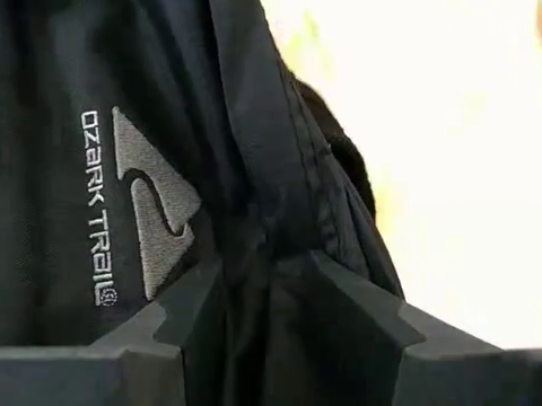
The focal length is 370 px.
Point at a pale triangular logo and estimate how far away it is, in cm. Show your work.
Location: (150, 203)
Opposite edges: (133, 205), (195, 190)
Span in pixels = sqrt((195 - 133)^2 + (205 - 190)^2) = 64 px
Real span ≈ 2.1 cm
Distance from the camera = focal length * real span / span in pixels = 370 * 2.1 / 64 = 12.1 cm
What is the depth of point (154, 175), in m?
0.12
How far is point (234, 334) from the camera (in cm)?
9.9
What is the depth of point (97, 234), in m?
0.12
